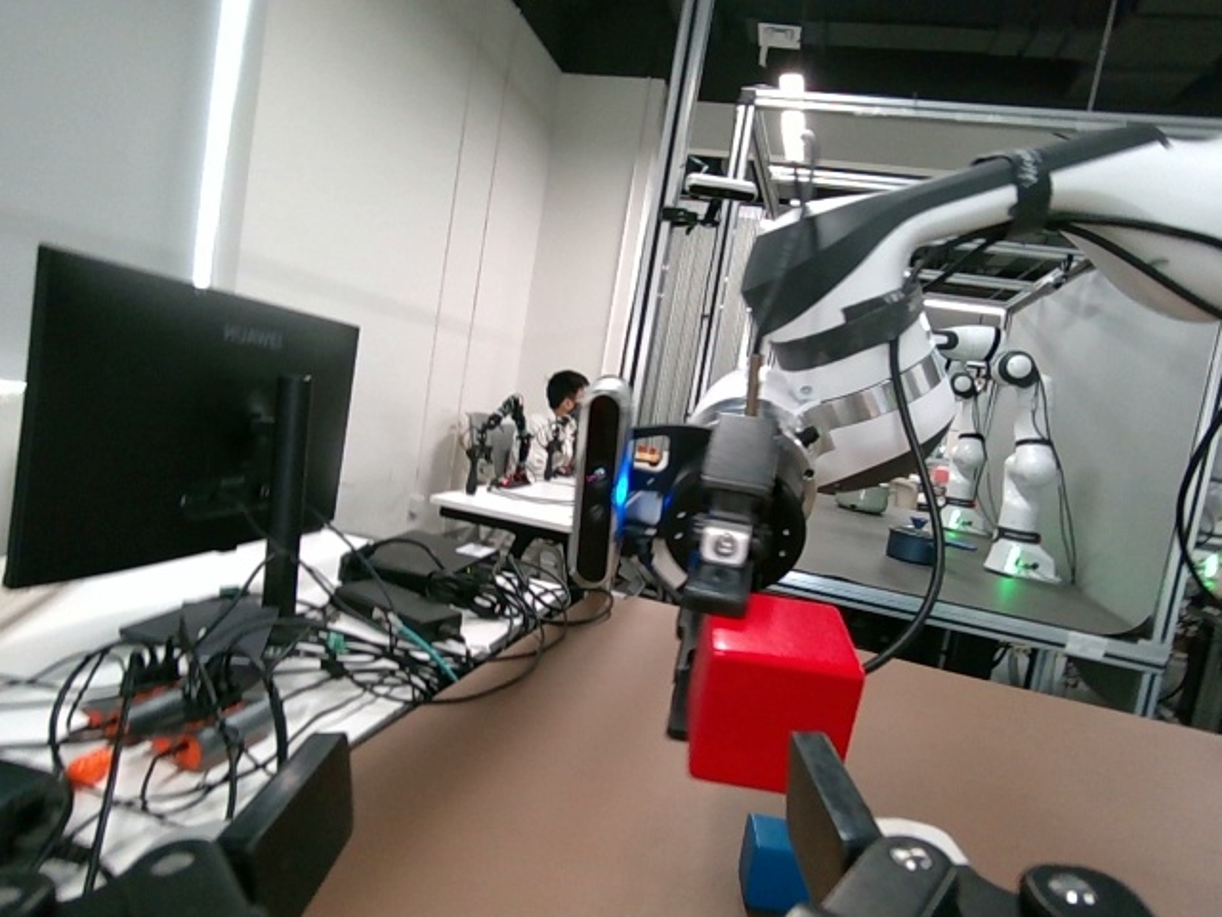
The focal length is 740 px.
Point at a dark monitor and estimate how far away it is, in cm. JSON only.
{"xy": [159, 453], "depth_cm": 81.3}
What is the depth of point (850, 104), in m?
1.87
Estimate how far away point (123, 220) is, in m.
2.31
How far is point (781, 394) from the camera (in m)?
0.52
